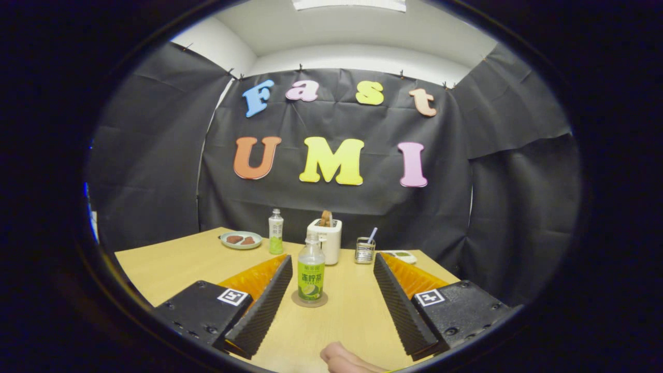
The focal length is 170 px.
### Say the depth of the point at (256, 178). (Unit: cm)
86 cm

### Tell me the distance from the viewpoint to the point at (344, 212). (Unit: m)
0.84 m

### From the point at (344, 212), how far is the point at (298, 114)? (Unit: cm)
71 cm

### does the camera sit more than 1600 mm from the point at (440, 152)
No

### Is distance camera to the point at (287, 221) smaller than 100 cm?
Yes

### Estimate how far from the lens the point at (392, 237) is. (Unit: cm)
82 cm

